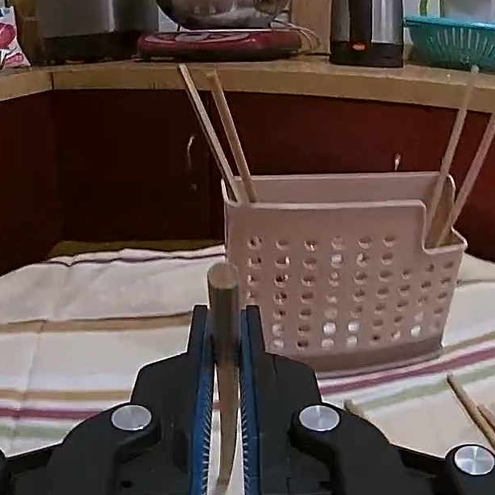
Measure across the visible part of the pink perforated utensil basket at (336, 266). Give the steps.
True size ≈ 15.3 cm
Edges: (344, 174), (349, 370)
Apparent size = √((349 - 344)² + (370 - 174)²) = 196 px
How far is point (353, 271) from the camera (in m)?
0.334
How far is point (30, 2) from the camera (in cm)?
116.1
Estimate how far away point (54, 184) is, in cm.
101.3
